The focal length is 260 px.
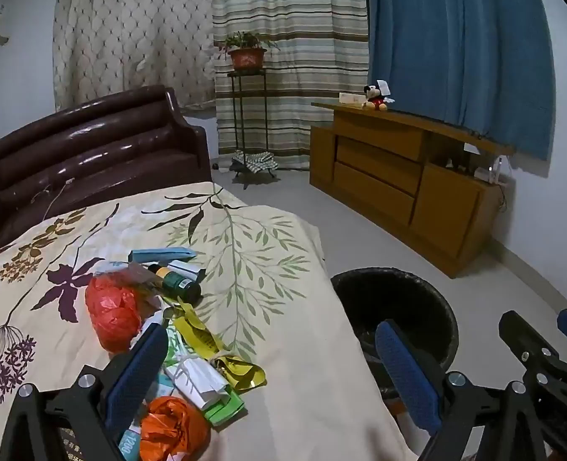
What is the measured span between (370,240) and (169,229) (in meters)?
1.239

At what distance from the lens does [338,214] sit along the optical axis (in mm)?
1663

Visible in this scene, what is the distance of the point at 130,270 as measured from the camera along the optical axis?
0.213 m

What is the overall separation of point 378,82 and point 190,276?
5.481 feet

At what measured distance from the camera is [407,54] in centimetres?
135.5

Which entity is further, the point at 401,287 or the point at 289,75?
the point at 289,75

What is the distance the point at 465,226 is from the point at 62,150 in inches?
107.16

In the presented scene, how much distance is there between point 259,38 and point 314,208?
1.376 meters

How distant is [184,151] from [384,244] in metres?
1.627

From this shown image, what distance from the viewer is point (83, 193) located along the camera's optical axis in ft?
4.297

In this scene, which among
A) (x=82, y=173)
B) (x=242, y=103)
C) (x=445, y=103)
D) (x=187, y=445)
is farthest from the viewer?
(x=242, y=103)

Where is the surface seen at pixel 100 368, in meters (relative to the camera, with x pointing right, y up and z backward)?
(-0.160, -0.117, -0.158)

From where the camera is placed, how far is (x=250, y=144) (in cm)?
218.7

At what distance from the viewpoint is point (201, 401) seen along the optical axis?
133 mm

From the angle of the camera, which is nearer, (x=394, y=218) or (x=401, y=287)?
(x=401, y=287)

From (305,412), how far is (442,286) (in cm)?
120.1

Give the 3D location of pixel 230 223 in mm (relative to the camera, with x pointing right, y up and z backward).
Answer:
(-77, 11, -369)

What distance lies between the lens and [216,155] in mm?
2436

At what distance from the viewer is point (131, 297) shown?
0.647 feet

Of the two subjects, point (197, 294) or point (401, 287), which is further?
point (401, 287)

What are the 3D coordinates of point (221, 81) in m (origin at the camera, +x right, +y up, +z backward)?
(-0.548, 1.401, -2.060)

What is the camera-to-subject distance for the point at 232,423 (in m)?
0.136

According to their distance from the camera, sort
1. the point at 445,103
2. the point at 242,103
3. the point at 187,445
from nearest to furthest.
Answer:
the point at 187,445, the point at 445,103, the point at 242,103
